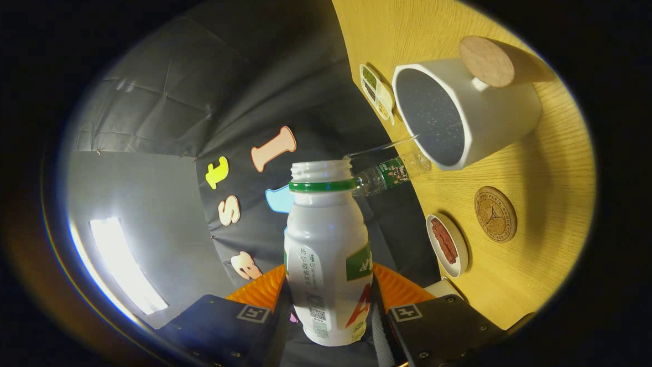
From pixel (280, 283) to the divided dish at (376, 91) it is 0.471 meters.
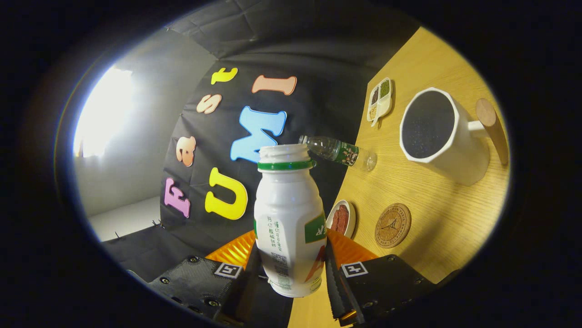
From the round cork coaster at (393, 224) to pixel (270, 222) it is 0.198 meters.
